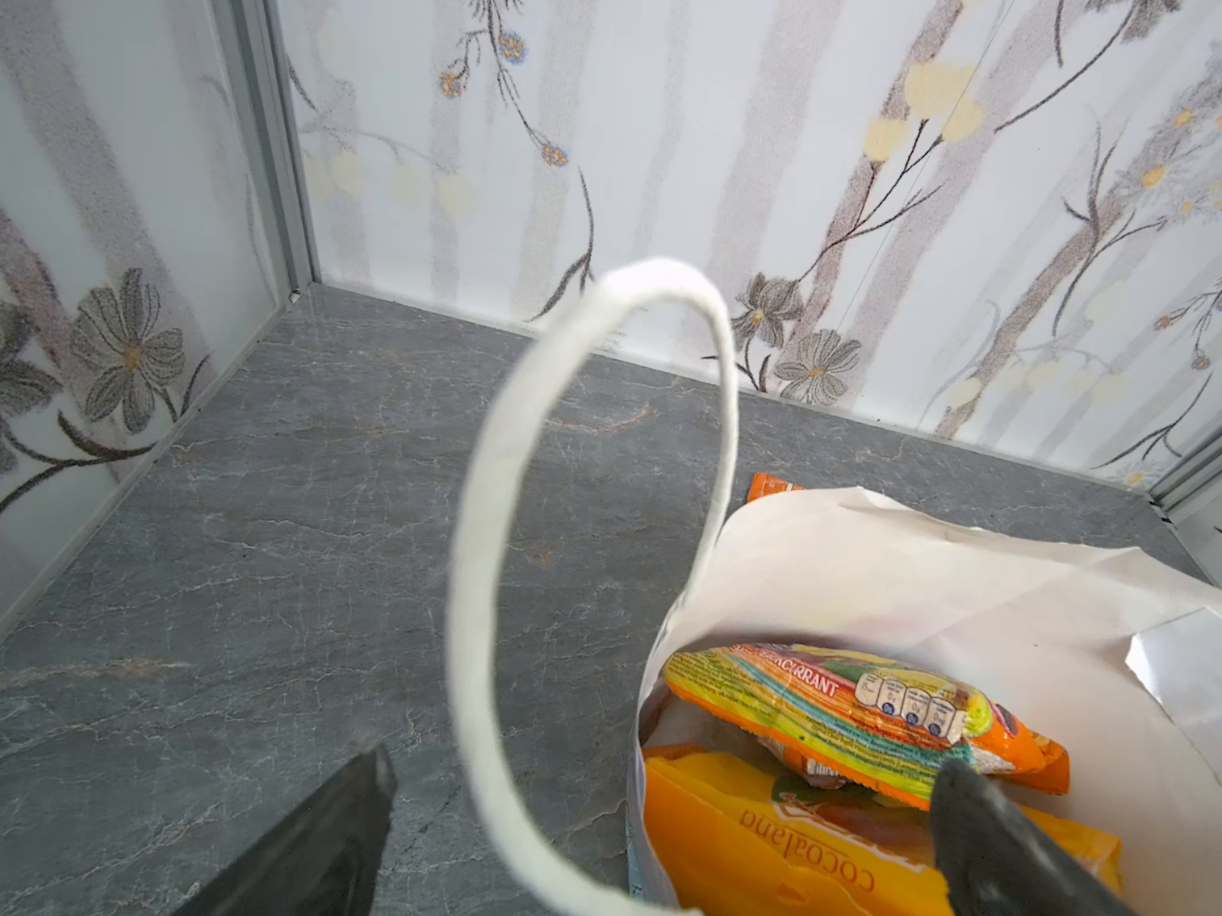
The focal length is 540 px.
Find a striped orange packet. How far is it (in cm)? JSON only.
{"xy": [833, 706], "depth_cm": 20.7}
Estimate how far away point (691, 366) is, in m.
0.676
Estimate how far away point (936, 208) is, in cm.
56.4
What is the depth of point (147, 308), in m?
0.411
